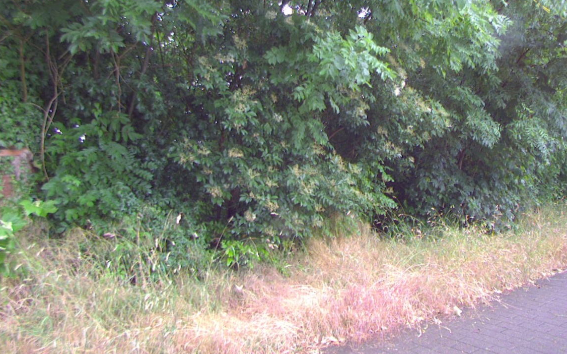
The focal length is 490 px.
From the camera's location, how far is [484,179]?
8.76 metres

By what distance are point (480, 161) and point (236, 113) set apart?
21.0 ft

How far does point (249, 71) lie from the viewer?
464 cm

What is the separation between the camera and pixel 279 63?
4.52 metres

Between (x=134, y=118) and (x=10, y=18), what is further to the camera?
(x=134, y=118)

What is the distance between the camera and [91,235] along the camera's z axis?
14.4 ft

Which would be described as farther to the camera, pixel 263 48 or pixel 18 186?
pixel 263 48

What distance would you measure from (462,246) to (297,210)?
7.41ft

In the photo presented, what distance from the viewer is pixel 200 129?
4971mm

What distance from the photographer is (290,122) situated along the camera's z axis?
17.5 ft

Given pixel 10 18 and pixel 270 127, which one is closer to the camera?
pixel 10 18

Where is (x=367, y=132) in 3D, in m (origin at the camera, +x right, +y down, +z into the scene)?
(1.09, -0.55, 6.30)

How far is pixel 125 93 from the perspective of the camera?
179 inches

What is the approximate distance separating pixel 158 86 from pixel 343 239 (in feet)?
9.67

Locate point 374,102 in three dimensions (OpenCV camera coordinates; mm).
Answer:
(1106, -873, 5938)

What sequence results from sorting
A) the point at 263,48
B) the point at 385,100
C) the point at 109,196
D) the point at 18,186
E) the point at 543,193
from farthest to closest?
the point at 543,193, the point at 385,100, the point at 263,48, the point at 109,196, the point at 18,186

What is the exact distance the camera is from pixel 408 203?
26.8 feet

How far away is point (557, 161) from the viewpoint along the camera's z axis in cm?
1145

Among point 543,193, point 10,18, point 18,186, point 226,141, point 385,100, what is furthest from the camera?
point 543,193

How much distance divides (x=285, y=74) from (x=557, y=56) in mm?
5037

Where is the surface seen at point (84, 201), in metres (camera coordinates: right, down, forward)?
(-1.68, 0.20, 4.21)

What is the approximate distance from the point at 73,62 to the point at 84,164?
0.84 meters

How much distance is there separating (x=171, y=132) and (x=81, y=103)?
33.5 inches
